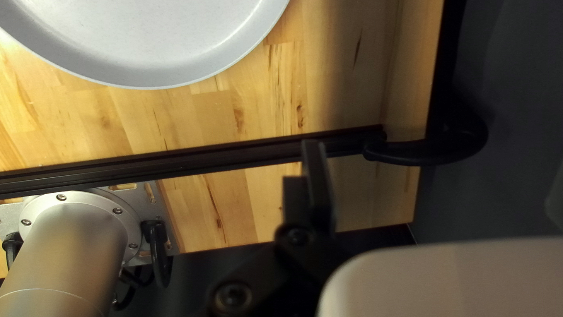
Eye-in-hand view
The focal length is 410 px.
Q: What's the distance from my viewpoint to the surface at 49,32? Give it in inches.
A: 12.7in
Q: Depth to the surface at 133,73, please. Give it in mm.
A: 348mm
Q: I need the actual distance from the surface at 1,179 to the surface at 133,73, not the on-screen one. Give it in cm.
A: 18.5cm
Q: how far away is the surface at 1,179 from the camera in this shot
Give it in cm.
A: 39.9cm
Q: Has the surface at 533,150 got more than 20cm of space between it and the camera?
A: yes
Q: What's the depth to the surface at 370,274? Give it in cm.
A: 7.4cm
